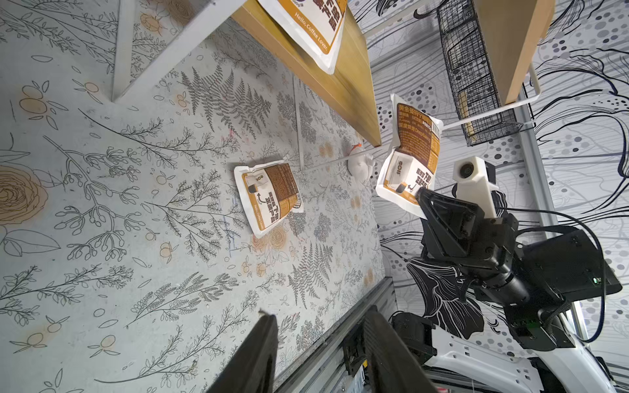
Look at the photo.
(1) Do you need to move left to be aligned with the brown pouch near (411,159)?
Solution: No.
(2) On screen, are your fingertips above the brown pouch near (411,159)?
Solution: No.
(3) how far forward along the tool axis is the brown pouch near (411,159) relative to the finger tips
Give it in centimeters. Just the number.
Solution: 15.7
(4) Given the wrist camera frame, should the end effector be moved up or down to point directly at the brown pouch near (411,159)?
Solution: up
